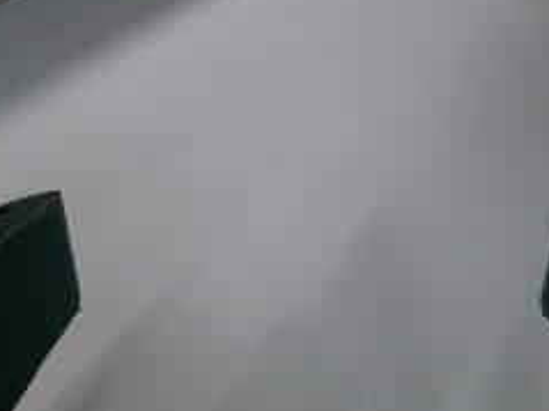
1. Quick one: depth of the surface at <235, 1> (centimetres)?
20.0 centimeters
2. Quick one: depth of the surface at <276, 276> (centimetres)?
13.4 centimeters
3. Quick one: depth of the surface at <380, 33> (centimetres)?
20.1 centimeters
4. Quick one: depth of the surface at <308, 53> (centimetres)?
18.8 centimeters
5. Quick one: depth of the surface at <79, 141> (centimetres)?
15.2 centimeters
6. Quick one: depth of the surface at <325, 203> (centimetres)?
15.0 centimeters
